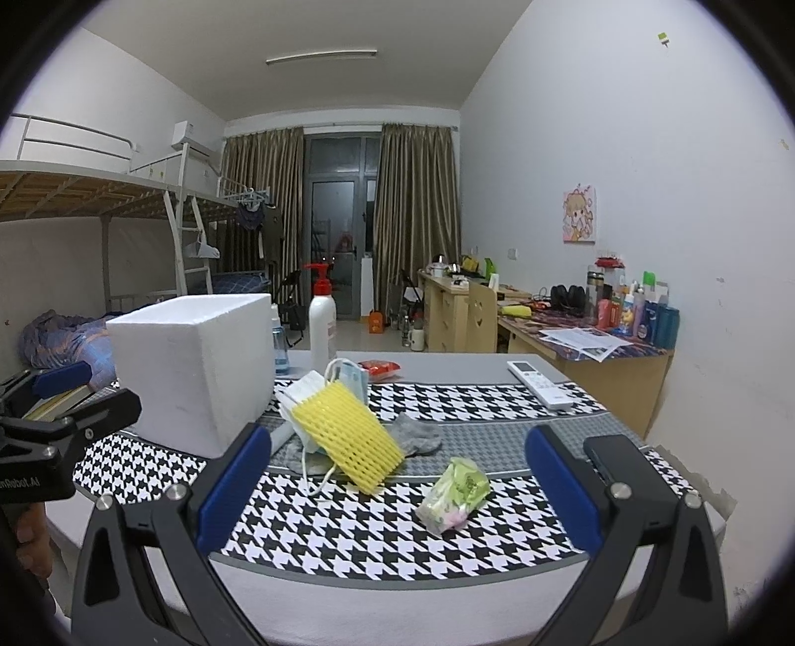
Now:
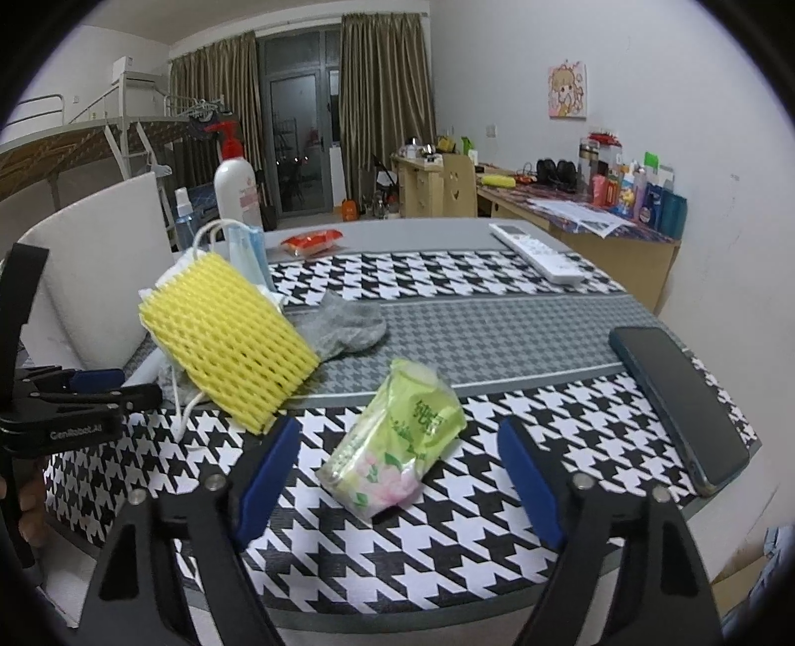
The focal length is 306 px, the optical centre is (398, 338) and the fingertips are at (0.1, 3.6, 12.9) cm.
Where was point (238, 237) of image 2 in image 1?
[350, 372]
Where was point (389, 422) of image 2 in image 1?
[454, 485]
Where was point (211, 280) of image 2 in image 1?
[341, 400]
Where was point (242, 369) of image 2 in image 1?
[363, 456]
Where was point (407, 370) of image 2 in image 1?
[462, 461]
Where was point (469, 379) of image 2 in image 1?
[491, 470]
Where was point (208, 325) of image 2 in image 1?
[343, 428]
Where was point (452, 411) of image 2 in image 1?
[484, 483]
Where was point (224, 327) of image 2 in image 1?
[352, 430]
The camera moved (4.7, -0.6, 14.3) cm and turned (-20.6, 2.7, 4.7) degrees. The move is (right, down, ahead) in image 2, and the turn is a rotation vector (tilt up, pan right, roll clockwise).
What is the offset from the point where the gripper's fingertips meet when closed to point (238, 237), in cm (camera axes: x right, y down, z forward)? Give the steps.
Match in image 1: (350, 372)
Lens distortion: too large to triangulate
Depth ≈ 20.0 cm
Right of the camera ≈ -12.2 cm
Down from the camera ≈ -7.7 cm
Offset = (right, down, depth) − fingertips = (-12.2, -7.7, 20.0) − (0.1, 3.6, 12.9) = (-12.3, -11.3, 7.1) cm
Between the fingers? no
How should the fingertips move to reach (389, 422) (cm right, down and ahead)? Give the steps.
Match in image 1: (454, 485)
Lens distortion: too large to triangulate
Depth ≈ 12.8 cm
Right of the camera = (x − centre x) × depth ÷ focal length = (389 − 398) × 12.8 ÷ 306 = -0.4 cm
Down from the camera = (y − centre y) × depth ÷ focal length = (422 − 338) × 12.8 ÷ 306 = 3.5 cm
Offset = (right, down, depth) − fingertips = (-0.4, 3.5, 12.8) − (0.1, 3.6, 12.9) = (-0.5, -0.1, -0.1) cm
Between the fingers? yes
